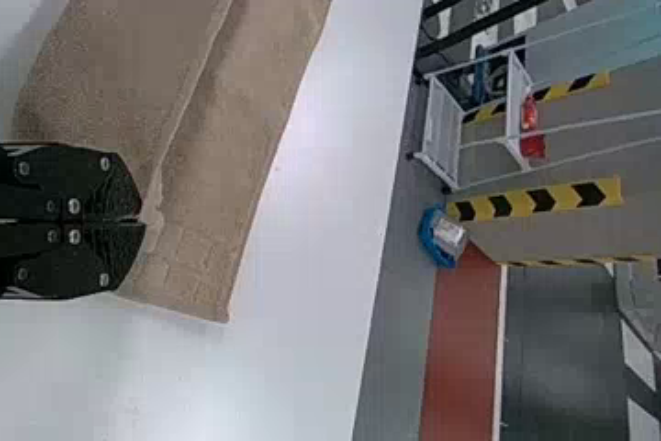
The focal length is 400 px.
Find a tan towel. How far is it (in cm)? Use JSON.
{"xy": [94, 100], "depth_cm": 25.9}
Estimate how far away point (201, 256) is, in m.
0.326
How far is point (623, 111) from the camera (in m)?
1.831
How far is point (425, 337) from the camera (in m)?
2.027
